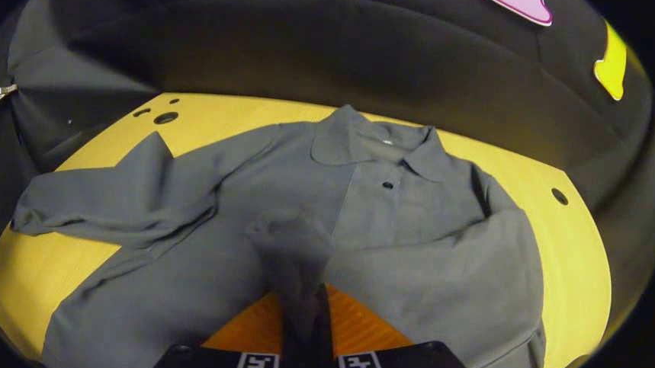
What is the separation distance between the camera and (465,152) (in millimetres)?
411

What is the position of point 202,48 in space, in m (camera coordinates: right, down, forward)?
(-0.225, -0.291, 0.346)

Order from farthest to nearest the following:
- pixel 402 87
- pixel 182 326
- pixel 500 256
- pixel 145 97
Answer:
1. pixel 145 97
2. pixel 402 87
3. pixel 500 256
4. pixel 182 326

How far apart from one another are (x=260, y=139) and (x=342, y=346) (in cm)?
32.5

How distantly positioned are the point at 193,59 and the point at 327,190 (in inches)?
15.61

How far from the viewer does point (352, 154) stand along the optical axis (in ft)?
1.164

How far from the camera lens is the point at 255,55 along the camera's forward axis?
1.190 ft

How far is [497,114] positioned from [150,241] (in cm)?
58.7

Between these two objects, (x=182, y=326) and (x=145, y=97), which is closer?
(x=182, y=326)

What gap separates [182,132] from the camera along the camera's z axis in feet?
1.182

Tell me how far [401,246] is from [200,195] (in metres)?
0.225

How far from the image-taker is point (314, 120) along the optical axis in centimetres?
42.7

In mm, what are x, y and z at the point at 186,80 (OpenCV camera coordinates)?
(-304, -264, 428)

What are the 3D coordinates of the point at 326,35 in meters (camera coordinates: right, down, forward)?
(0.006, -0.265, 0.319)

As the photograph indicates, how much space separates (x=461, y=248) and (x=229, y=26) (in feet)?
1.592

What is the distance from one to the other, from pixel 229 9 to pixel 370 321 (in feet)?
1.502

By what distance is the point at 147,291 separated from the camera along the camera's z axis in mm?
157

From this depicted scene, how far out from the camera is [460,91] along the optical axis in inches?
14.20

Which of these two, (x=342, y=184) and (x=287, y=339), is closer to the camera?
(x=287, y=339)

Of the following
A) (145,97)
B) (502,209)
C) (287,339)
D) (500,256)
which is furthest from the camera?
(145,97)

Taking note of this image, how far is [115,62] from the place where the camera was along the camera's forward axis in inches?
13.44

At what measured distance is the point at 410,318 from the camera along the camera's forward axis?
0.556 feet

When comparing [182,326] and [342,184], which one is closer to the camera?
[182,326]
